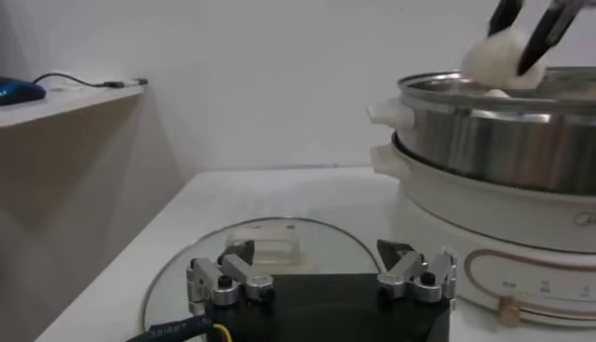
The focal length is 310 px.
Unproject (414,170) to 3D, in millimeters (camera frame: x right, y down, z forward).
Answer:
(125, -4, 335)

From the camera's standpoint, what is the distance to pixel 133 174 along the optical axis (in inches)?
29.37

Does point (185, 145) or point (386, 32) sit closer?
point (386, 32)

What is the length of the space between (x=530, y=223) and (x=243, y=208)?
423mm

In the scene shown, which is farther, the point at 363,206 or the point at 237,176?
the point at 237,176

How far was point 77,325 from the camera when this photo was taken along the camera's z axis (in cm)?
33.7

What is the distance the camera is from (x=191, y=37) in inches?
24.66

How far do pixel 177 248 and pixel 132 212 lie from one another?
0.41 meters

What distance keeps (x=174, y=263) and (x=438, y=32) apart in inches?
24.64

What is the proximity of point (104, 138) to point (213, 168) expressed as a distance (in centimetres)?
26.3

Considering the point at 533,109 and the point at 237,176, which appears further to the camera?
the point at 237,176

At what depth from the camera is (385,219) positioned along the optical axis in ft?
1.62

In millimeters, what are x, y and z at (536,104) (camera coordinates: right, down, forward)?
(177, -52, 227)

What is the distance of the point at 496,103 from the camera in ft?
0.80

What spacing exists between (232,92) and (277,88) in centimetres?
10.0

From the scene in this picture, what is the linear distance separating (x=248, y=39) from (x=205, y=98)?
15.7cm

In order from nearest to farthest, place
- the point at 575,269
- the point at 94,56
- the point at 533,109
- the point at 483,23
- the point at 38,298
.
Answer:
1. the point at 533,109
2. the point at 575,269
3. the point at 483,23
4. the point at 94,56
5. the point at 38,298

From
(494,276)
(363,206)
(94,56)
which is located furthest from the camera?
(94,56)

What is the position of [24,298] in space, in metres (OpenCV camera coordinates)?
(-0.836, 0.378, 0.918)

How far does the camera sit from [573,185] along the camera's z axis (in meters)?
0.23

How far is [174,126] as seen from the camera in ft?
2.29

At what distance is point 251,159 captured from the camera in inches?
28.42

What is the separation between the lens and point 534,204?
0.829ft
